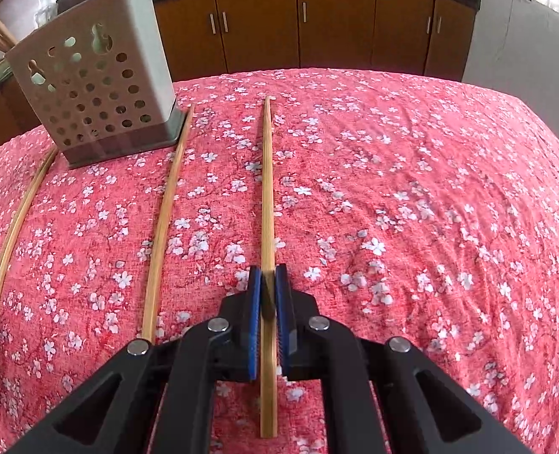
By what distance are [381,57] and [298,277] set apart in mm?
1518

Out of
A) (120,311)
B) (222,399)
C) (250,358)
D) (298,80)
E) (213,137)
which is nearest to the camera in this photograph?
(250,358)

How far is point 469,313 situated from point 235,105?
25.8 cm

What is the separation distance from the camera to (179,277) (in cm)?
13.4

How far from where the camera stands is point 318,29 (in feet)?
3.325

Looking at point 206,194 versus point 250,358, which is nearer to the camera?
point 250,358

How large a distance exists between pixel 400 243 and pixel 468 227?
0.059 meters

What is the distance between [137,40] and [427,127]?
0.261m

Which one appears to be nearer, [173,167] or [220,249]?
[220,249]

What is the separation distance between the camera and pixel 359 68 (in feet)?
3.985

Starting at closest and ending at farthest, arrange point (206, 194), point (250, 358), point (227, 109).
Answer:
point (250, 358), point (206, 194), point (227, 109)

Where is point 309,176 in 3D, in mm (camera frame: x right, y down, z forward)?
(21, -34, 175)

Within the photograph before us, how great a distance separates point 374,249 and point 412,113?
0.177 metres

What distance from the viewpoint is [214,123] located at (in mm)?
219

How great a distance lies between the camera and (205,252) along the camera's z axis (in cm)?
14.4

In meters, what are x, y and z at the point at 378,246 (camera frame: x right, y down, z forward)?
(0.056, 0.011, 0.140)

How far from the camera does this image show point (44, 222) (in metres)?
0.158

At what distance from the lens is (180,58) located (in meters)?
1.035

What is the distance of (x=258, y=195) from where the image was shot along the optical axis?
167 mm

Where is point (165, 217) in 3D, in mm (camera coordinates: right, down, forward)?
(-71, -5, 152)

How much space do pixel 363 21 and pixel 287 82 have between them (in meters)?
1.208

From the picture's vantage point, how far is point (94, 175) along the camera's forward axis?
0.621 ft

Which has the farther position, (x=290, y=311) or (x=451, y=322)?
(x=451, y=322)
